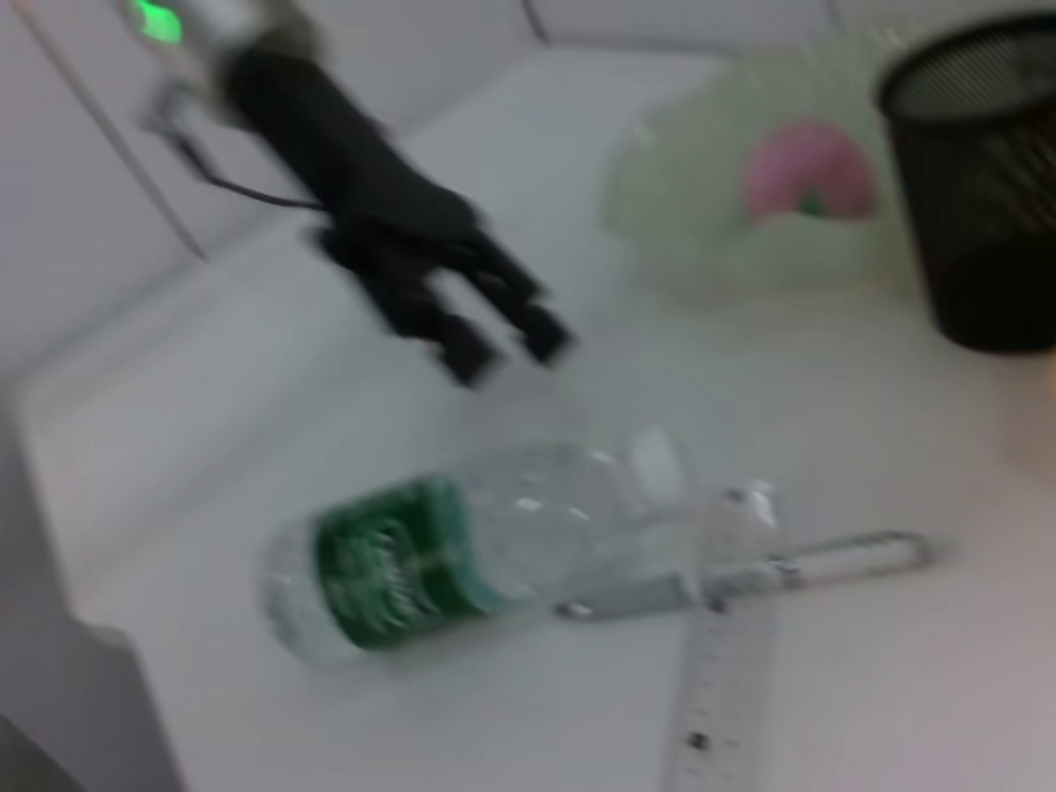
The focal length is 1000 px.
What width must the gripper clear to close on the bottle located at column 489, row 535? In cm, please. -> 6.1 centimeters
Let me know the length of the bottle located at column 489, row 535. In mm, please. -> 174 millimeters
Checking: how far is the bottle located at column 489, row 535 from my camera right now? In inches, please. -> 15.5 inches
